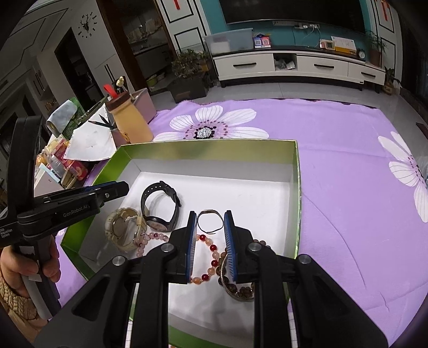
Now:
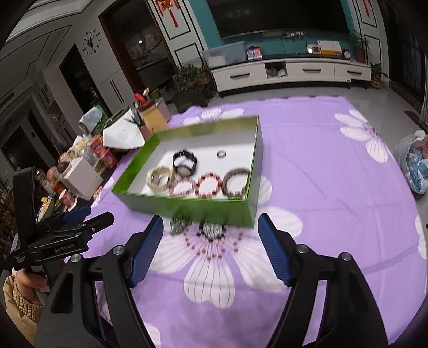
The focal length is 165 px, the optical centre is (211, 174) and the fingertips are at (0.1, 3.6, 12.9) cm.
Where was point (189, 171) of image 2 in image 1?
[166, 225]
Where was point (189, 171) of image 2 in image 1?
[166, 226]
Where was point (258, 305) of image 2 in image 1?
out of view
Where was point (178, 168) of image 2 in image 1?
[148, 221]
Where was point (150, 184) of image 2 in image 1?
[110, 239]
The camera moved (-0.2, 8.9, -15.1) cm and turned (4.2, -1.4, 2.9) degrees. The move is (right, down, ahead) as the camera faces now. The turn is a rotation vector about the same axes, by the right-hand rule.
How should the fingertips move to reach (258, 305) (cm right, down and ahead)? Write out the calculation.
In image 1: out of view, so can't triangulate
Estimated depth ≈ 15.0 cm
Right of the camera ≈ 5.8 cm
Down from the camera ≈ 16.3 cm
From the fingertips = (right, down, depth) − fingertips = (5.8, 16.3, 15.0) − (0.1, 3.6, 12.9) = (5.7, 12.7, 2.1) cm
Would closing now pinch that exact spot? no
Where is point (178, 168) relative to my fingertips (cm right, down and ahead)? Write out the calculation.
In image 1: (148, 221)
Lens distortion: small
With the camera's turn undone = (148, 221) rotated by (-4.2, 1.4, -2.9) degrees = (154, 237)
Parallax in y = 237 − 168 = 69 px
Pixels from centre = 237 − 174 = 63 px
Depth = (focal length × move down − pixels from centre × move ahead) / parallax = (165 × 8.9 − 63 × (-15.1)) / 69 = (1468.5 − (-951.3)) / 69 = 2419.8 / 69 = 35.1 cm
Right of the camera ≈ -7.1 cm
Down from the camera ≈ -1.1 cm
From the fingertips = (right, down, depth) − fingertips = (-7.1, -1.1, 35.1) − (0.1, 3.6, 12.9) = (-7.2, -4.7, 22.2) cm
Would closing now pinch that exact spot? no
